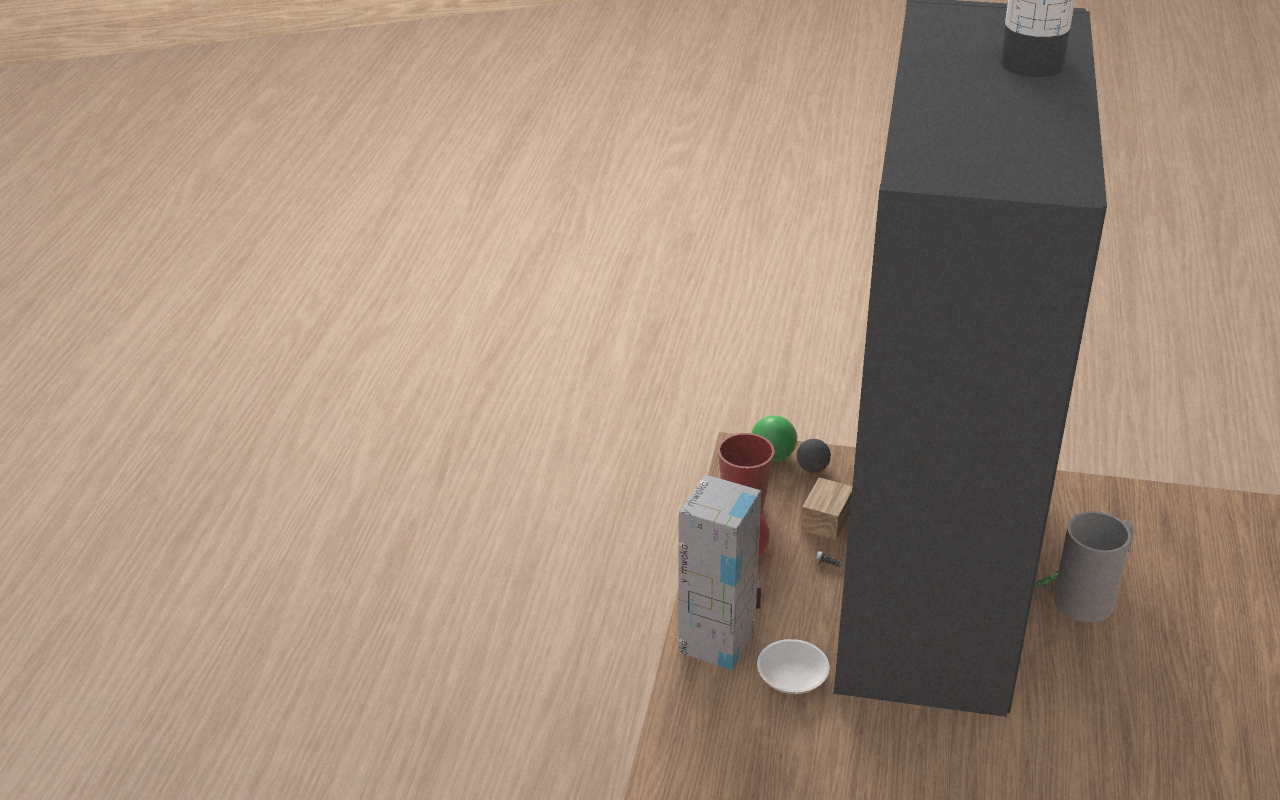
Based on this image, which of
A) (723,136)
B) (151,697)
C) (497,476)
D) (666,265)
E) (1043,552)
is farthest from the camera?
(723,136)

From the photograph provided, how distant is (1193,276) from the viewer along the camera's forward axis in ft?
11.404

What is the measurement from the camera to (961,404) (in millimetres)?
1413

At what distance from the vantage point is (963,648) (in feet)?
5.223

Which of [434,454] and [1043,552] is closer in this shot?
[1043,552]

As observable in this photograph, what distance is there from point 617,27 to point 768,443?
9.780ft

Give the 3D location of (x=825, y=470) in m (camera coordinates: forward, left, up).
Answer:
(1.968, -0.234, -0.089)

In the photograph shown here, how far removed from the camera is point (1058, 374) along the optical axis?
1.375 meters

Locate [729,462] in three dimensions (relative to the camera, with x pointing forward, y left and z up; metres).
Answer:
(1.890, -0.109, -0.076)

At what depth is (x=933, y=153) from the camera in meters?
1.352

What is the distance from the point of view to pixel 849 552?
1.545m

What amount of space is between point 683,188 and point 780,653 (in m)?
2.266

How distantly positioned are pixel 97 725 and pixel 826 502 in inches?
51.08

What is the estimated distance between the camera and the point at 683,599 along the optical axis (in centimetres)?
166.6

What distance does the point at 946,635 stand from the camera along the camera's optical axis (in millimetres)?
1586

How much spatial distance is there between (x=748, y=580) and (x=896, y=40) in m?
3.160

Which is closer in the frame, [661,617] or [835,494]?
[835,494]
